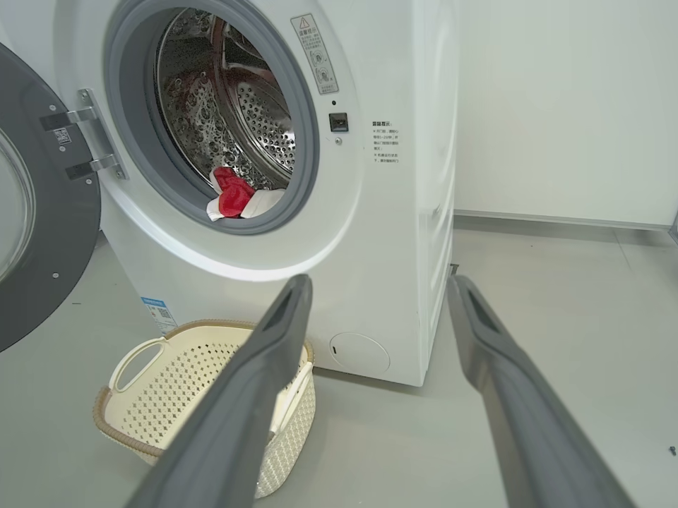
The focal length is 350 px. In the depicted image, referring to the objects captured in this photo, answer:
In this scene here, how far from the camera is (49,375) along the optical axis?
78.0cm

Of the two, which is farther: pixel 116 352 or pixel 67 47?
pixel 116 352

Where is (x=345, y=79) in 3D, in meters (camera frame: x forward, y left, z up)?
(0.388, -0.008, 0.186)

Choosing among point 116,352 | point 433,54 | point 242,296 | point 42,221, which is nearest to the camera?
point 433,54

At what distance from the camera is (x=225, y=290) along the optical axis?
0.619m

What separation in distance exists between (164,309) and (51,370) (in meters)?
0.333

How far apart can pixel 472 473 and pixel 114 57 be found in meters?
0.748

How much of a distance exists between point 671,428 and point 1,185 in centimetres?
100.6

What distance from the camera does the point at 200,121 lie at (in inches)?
31.37

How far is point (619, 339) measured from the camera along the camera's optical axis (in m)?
0.643

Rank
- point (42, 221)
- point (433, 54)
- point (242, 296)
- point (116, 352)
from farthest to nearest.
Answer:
point (116, 352) > point (242, 296) > point (42, 221) > point (433, 54)

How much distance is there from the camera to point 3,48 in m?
0.450

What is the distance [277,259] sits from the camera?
56.0cm

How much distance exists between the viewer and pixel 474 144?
90.9 cm

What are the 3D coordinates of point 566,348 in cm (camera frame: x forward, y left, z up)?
(64.4, -44.7, -18.5)

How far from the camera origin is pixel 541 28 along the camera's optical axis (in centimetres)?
73.7

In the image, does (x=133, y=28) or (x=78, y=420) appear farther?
(x=78, y=420)

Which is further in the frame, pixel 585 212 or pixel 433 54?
pixel 585 212

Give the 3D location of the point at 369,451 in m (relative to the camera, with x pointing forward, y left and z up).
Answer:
(0.525, -0.046, -0.309)

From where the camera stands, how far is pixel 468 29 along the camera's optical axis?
0.789 metres

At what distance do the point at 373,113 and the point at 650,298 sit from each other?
78.9 centimetres

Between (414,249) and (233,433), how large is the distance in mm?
399

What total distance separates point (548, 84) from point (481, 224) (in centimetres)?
45.3
